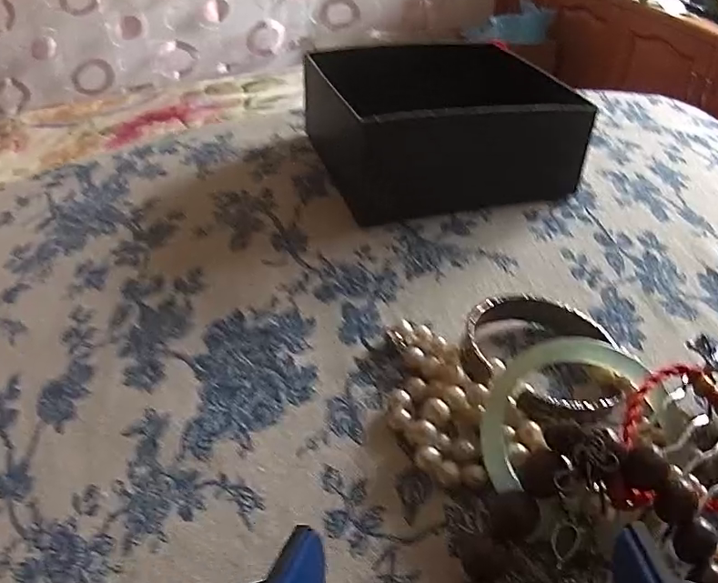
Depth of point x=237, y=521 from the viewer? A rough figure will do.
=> 16 centimeters
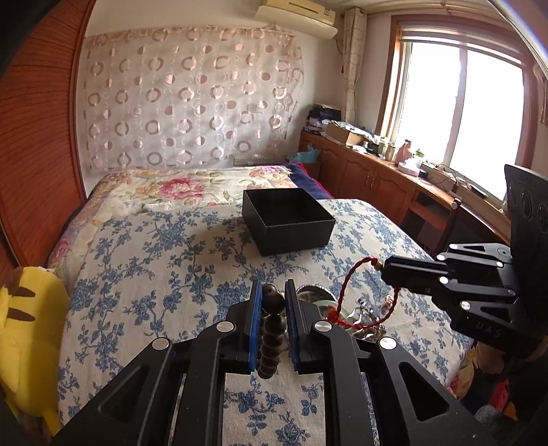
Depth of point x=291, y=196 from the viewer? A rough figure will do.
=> 43 centimeters
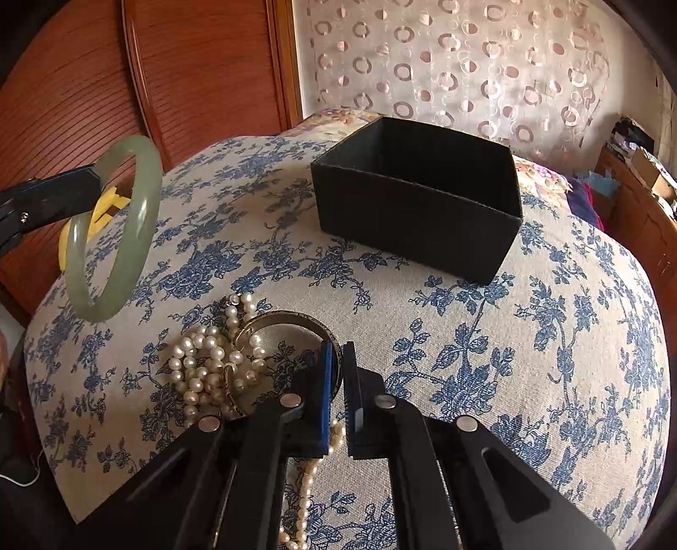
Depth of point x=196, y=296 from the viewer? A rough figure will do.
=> 16 centimeters
